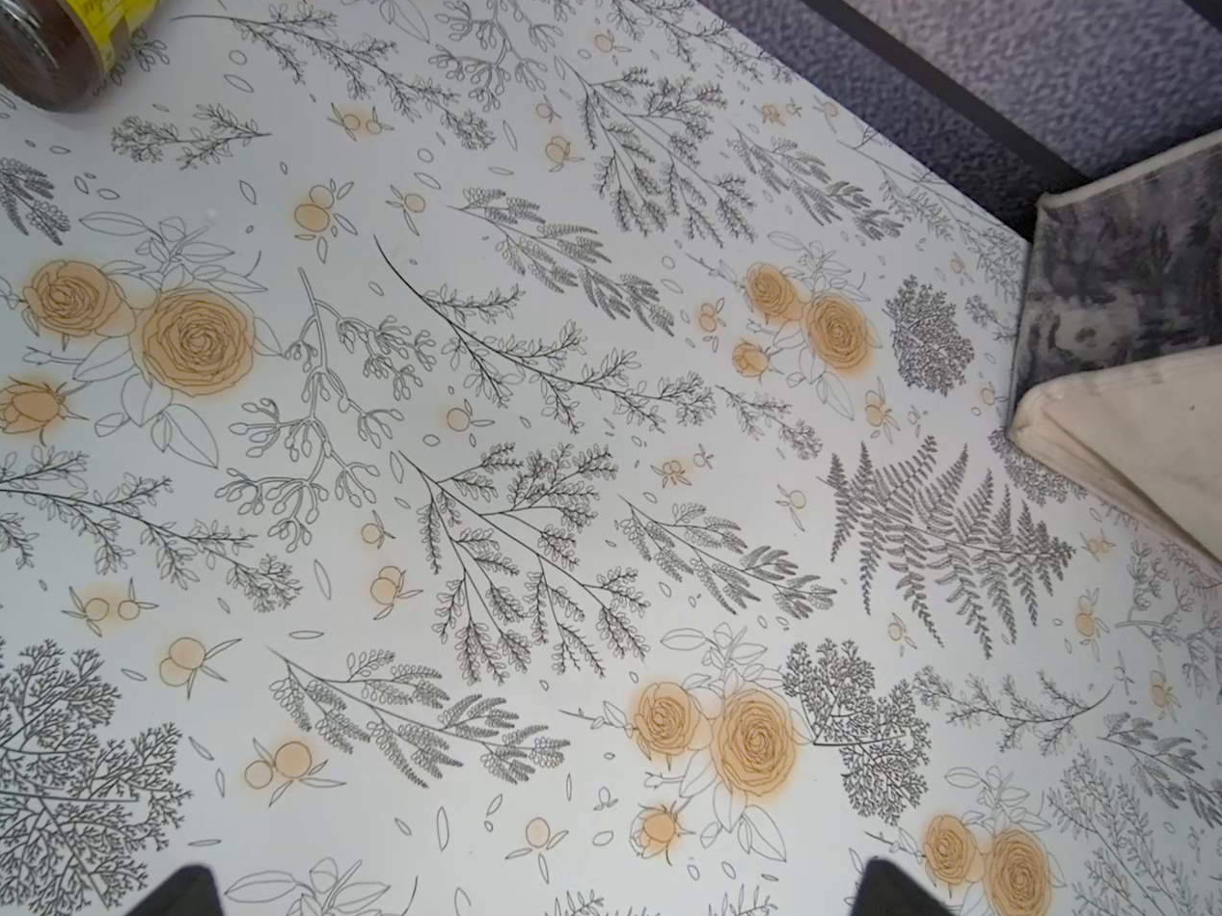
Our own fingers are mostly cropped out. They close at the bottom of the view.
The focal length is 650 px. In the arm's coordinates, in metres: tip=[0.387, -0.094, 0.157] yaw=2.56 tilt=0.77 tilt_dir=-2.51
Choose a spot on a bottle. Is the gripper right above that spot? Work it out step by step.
Bottle: pixel (43, 11)
Going straight down, the gripper lands at: (395, 779)
Error right in the picture ≈ -0.123 m
Error up in the picture ≈ 0.220 m
Picture right, in the arm's axes = (cos(yaw), sin(yaw)) = (cos(2.56), sin(2.56)) = (-0.836, 0.549)
Picture up, in the arm's axes = (-sin(yaw), cos(yaw)) = (-0.549, -0.836)
Move = error right * picture right + error up * picture up = -0.123 * (-0.836, 0.549) + 0.220 * (-0.549, -0.836) = (-0.018, -0.251) m
Target = tip + move = (0.387, -0.094) + (-0.018, -0.251) = (0.369, -0.345) m
Distance to move = sqrt((-0.018)^2 + (-0.251)^2) = 0.252 m
Lined up (within 0.02 m)? 0.252 >= 0.02, so no
